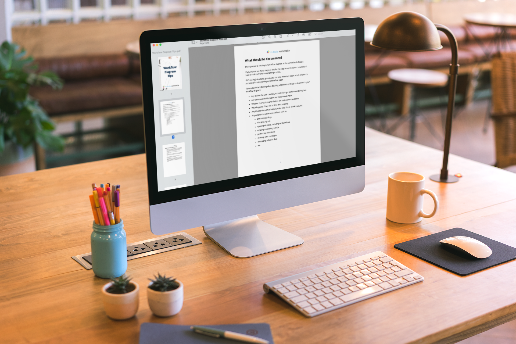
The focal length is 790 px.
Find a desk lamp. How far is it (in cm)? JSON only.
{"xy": [421, 40], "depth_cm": 168.1}
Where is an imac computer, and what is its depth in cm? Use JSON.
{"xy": [251, 125], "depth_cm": 151.3}
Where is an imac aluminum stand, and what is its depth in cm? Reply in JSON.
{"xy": [250, 236], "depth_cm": 158.5}
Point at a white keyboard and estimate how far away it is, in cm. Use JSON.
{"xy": [342, 283], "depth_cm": 141.6}
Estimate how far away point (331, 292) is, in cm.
139.1
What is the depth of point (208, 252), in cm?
153.8
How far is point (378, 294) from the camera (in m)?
1.398
